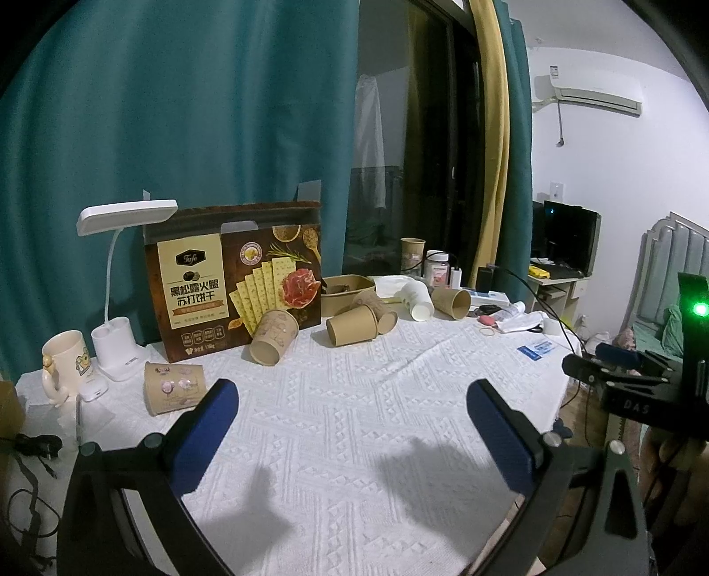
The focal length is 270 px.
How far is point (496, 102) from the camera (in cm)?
82.2
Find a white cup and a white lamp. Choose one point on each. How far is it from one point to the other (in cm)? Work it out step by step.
White cup: pixel (414, 293), depth ~ 63.6 cm
White lamp: pixel (119, 343), depth ~ 36.3 cm
Gap across the image ~ 58.8 cm
Depth gap = 63.6 - 36.3 = 27.3 cm
Total distance = sqrt(gap across the image**2 + depth gap**2) = sqrt(58.8**2 + 27.3**2) = 64.8 cm
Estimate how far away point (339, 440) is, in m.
0.307
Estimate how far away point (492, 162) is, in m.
0.947
